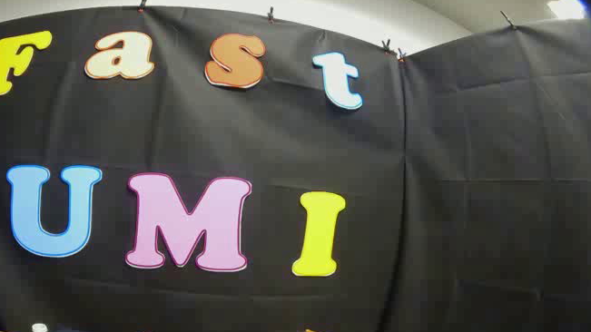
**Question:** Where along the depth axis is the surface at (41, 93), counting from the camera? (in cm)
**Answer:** 66.1 centimeters.

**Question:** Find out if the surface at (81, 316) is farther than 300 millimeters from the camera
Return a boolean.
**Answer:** True

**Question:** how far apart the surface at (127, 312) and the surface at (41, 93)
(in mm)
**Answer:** 846 millimeters.

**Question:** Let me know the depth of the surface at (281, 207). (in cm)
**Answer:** 88.3 centimeters.

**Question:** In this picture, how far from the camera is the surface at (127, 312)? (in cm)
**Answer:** 66.5 centimeters.

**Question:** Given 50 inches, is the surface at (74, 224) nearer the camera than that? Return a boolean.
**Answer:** True

